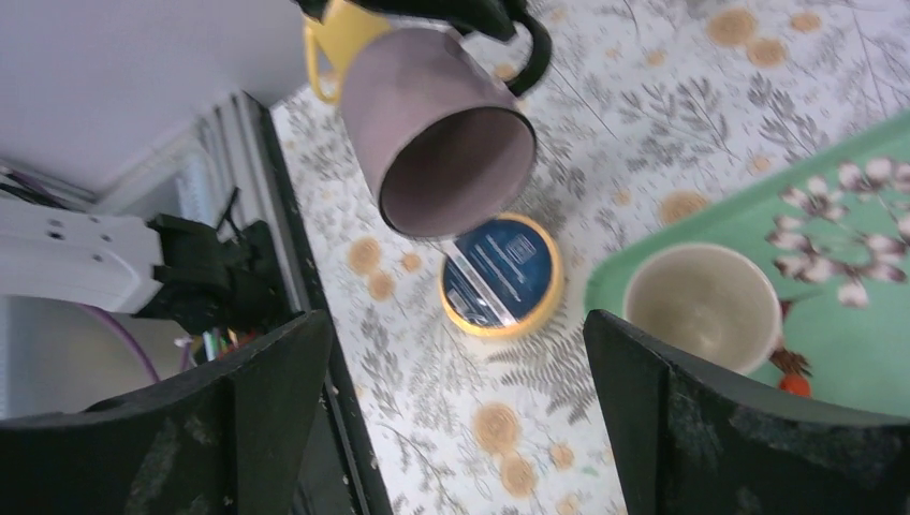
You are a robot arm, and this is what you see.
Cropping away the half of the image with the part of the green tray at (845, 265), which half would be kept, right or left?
Left.
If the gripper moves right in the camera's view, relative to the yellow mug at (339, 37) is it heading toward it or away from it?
Away from it.
